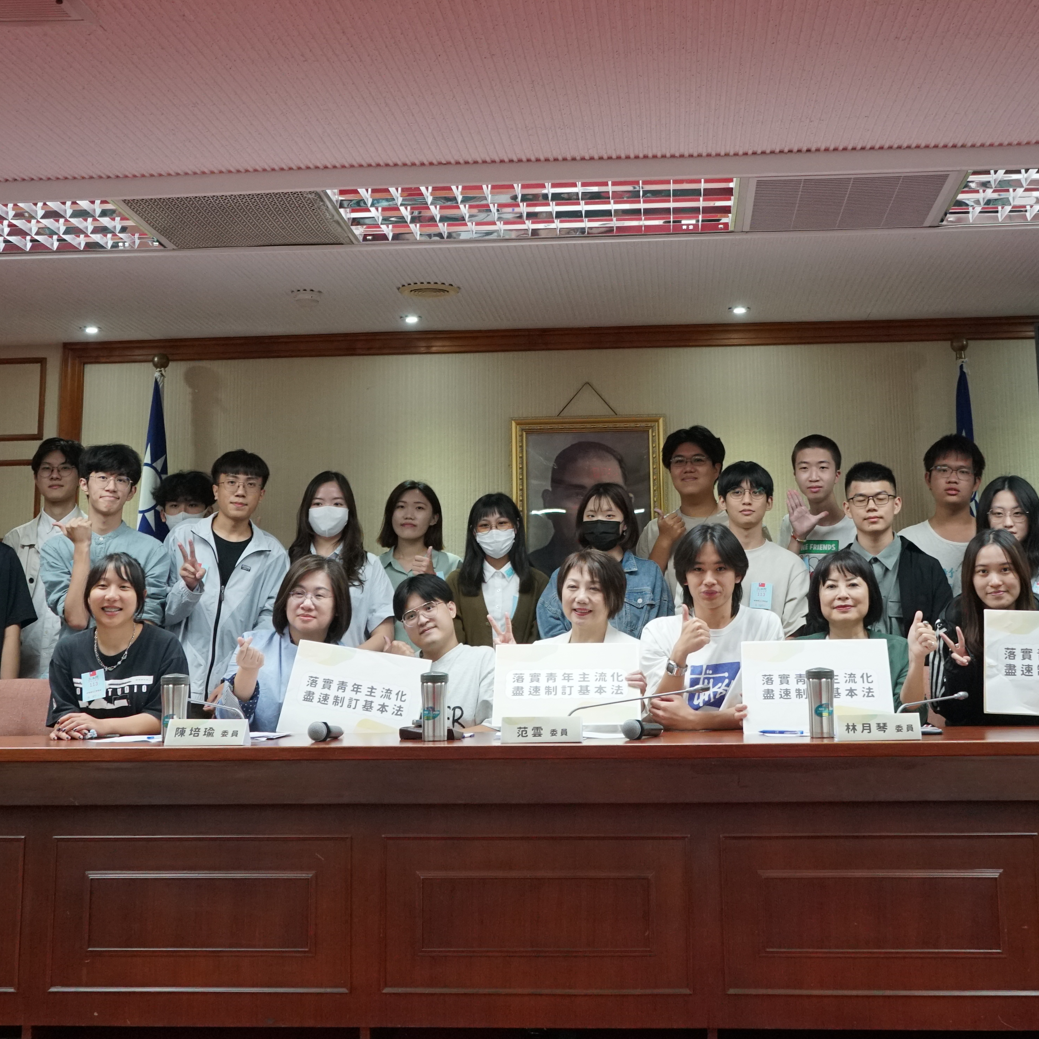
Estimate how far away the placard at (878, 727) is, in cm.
415.7
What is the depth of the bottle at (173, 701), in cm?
444.9
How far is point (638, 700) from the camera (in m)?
4.210
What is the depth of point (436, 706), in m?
4.244
